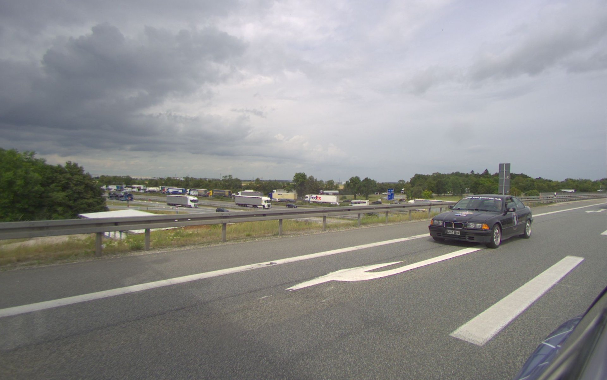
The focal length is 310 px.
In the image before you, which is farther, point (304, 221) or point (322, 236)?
point (304, 221)

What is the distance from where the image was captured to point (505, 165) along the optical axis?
89.4ft

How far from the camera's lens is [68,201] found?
7277 centimetres

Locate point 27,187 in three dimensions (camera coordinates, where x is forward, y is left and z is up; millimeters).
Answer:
(65321, 56507, -257)

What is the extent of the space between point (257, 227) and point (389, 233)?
528 centimetres

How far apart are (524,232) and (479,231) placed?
303 centimetres

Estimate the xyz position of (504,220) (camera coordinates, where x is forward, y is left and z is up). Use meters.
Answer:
(8.25, -5.38, -0.87)

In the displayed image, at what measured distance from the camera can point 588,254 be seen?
23.6 ft

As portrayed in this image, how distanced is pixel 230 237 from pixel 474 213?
681 centimetres

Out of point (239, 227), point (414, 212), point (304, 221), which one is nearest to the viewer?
point (239, 227)

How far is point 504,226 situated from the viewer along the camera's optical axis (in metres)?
8.29

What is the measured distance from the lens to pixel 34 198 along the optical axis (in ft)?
222

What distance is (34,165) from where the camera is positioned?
236 feet

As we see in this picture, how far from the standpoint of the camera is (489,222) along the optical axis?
7929 millimetres

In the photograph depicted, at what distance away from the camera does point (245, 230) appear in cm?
1204

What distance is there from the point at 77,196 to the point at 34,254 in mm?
82577

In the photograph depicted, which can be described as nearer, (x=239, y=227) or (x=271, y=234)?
(x=271, y=234)

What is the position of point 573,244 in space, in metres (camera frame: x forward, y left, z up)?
(8.44, -7.38, -1.50)

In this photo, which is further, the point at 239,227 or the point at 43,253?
the point at 239,227

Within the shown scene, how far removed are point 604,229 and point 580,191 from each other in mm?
51770

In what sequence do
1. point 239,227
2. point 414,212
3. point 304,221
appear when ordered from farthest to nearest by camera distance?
point 414,212, point 304,221, point 239,227

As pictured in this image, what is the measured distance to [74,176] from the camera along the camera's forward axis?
75.8 meters

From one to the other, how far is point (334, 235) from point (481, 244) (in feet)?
13.0
